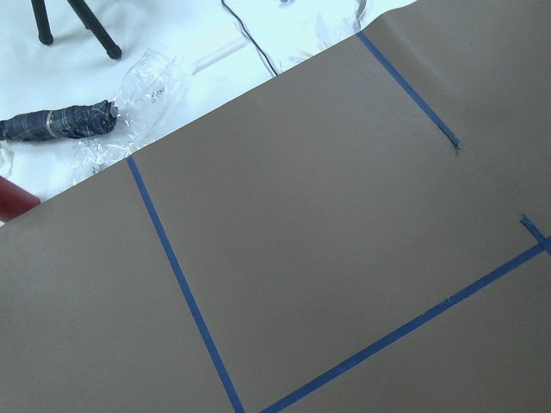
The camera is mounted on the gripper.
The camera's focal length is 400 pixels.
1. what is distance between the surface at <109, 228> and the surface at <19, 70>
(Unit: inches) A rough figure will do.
21 in
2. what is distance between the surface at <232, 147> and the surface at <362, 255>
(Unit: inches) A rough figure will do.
10 in
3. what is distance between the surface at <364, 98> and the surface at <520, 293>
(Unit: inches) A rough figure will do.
13 in
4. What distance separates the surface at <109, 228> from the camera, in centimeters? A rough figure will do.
56 cm
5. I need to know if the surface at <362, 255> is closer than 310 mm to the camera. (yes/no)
No
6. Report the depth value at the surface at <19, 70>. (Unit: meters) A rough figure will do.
0.86 m
